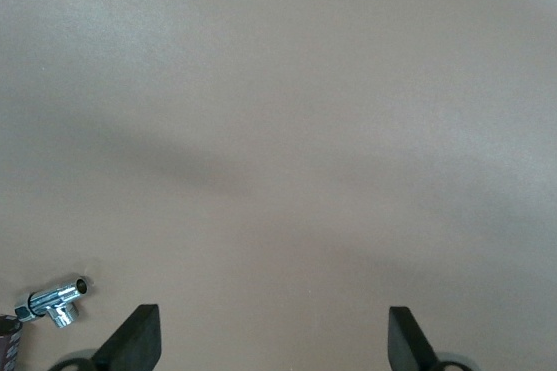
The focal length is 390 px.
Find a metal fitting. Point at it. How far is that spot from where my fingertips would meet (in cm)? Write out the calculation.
Where the fingertips would meet: at (273, 327), depth ≈ 16.4 cm
Metal fitting: at (53, 302), depth ≈ 34.4 cm
Forward = object depth - fingertip depth = 34.4 - 16.4 = 18.0 cm
Right of the fingertips ≈ -20.9 cm
Down from the fingertips ≈ 4.6 cm
Distance = √(forward² + right² + down²) = √(18.0² + (-20.9)² + 4.6²) = 28.0 cm
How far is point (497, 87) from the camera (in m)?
0.332
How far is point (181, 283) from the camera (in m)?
0.363
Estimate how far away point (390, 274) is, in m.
0.366
